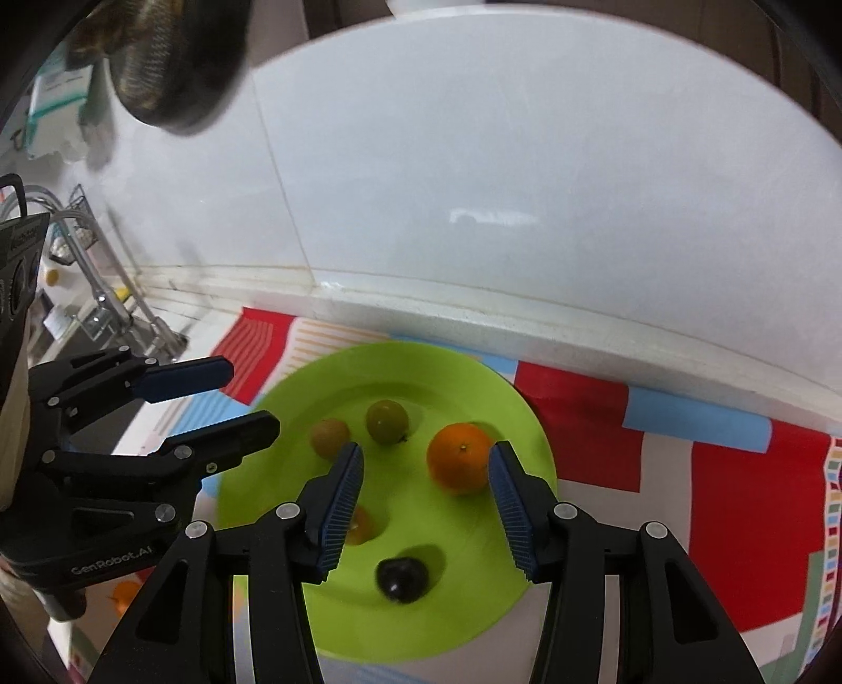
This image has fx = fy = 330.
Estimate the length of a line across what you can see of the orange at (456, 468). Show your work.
Physical size ≈ 4.1 cm
Edges: (453, 494), (463, 422)
Size in the image = sqrt((463 - 453)^2 + (494 - 422)^2) = 73 px
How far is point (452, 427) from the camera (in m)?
0.18
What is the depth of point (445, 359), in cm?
23.2
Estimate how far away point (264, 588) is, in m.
0.05
